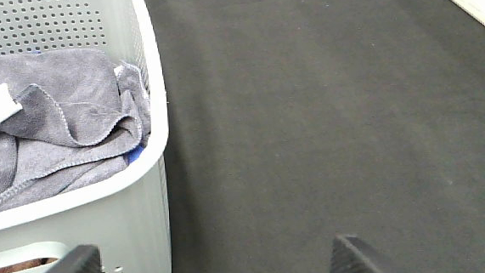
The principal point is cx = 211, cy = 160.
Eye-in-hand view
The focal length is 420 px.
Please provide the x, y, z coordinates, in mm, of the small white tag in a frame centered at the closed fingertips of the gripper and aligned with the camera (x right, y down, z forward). (-182, -84, 249)
